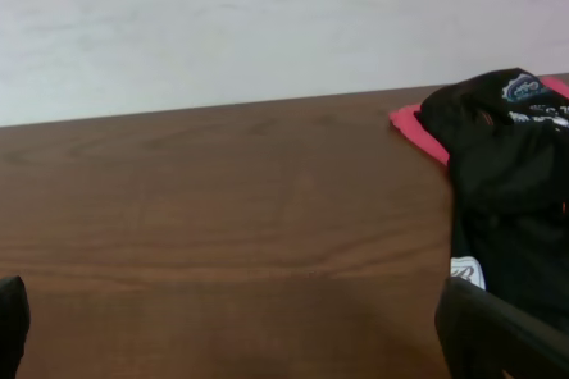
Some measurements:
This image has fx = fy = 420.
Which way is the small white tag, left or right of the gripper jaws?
Right
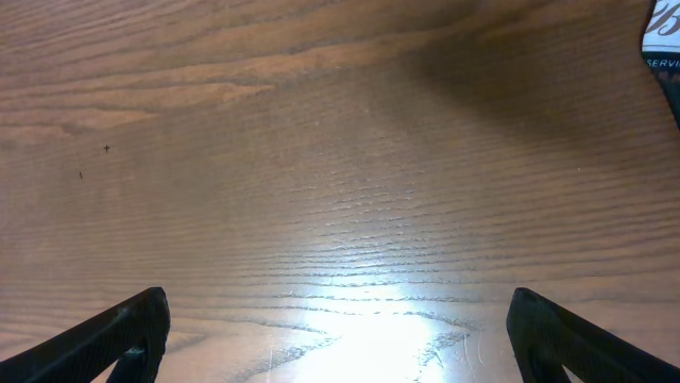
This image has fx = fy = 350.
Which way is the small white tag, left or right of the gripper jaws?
Right
